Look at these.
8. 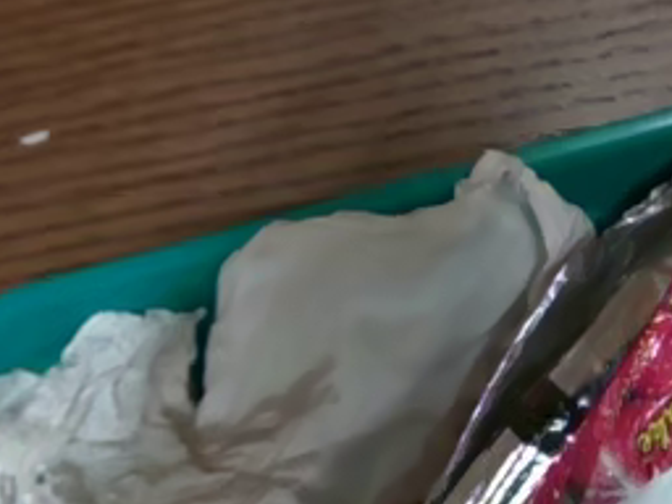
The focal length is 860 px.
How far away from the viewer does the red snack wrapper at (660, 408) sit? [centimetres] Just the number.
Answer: 13.4
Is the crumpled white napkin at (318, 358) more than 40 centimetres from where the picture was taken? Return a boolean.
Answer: false
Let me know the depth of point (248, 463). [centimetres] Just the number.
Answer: 14.8
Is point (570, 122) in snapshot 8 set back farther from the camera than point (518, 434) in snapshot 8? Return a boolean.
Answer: true
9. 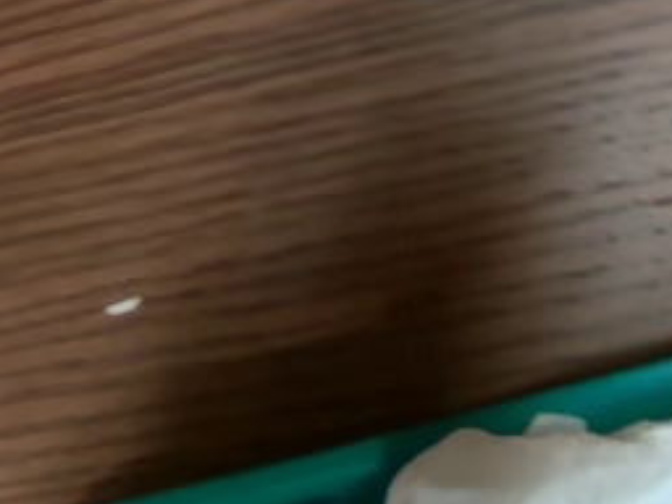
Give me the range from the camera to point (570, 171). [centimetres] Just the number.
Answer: 14.1
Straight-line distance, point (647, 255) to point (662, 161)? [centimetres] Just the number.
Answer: 1.6
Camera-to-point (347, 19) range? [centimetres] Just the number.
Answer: 14.8
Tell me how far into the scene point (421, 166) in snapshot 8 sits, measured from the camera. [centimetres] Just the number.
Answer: 17.8
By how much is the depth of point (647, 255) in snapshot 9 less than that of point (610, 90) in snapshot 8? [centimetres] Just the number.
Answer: 3.2
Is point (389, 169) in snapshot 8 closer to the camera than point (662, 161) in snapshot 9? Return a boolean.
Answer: false
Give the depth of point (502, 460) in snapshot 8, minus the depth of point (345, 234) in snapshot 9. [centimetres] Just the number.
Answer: -2.1
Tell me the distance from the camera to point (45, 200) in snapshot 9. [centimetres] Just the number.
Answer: 16.1
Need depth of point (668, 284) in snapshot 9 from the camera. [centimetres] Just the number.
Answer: 13.8
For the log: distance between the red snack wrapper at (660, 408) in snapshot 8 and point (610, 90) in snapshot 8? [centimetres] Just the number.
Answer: 6.9
